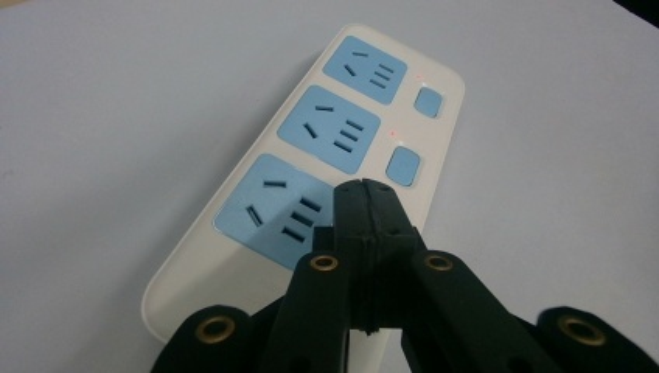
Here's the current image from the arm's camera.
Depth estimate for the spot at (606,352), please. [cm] 5.1cm.
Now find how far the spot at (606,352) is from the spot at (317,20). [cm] 21.4cm.
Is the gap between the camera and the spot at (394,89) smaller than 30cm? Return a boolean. True
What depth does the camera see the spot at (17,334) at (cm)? 10.6cm.
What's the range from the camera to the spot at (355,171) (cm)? 12.9cm.
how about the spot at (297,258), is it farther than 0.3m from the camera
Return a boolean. False
